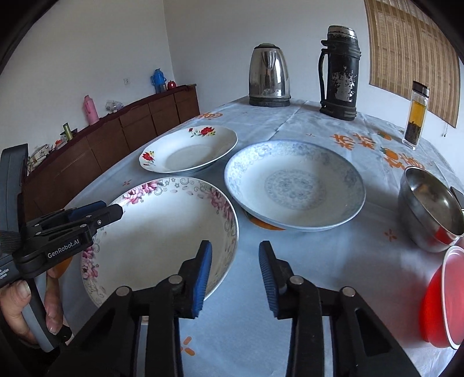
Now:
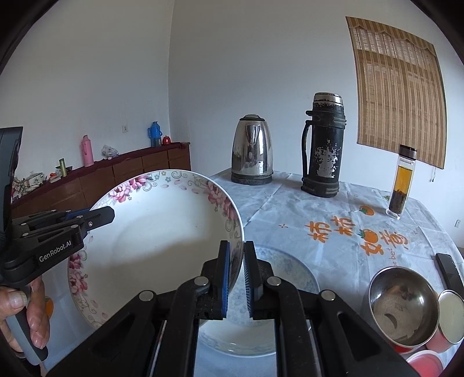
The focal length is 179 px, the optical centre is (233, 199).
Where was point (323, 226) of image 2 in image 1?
[347, 139]
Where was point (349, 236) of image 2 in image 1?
[373, 149]
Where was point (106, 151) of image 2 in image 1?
[110, 105]
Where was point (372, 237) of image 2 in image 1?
[393, 155]
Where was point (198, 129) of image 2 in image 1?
[203, 70]
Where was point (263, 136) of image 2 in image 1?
[280, 64]
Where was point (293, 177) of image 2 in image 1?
[309, 103]
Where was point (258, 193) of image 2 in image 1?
[279, 112]
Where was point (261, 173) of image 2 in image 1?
[280, 96]
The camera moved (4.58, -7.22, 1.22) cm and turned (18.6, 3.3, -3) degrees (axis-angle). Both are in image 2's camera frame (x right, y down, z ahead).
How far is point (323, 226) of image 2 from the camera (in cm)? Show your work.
In image 1: (347, 139)
Lens distortion: too large to triangulate
Depth ≈ 36.7 cm
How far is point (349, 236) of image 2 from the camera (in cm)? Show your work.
In image 1: (373, 149)
Lens distortion: too large to triangulate
Depth ≈ 32.2 cm
